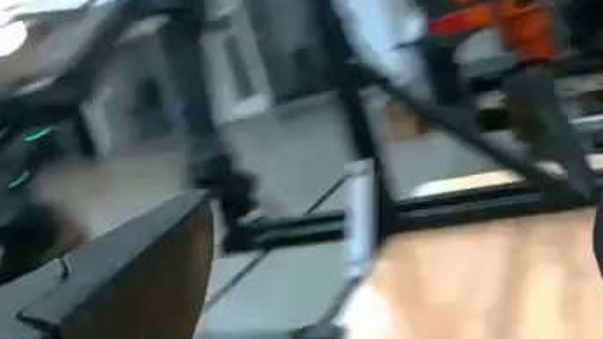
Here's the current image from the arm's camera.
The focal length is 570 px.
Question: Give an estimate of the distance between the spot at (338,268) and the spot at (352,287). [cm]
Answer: 7.3 centimeters

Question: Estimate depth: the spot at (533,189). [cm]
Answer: 68.4 centimeters

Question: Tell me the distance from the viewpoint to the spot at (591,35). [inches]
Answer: 12.0 inches

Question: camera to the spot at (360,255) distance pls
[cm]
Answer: 70.9 centimeters

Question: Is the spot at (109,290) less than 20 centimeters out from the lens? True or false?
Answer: true

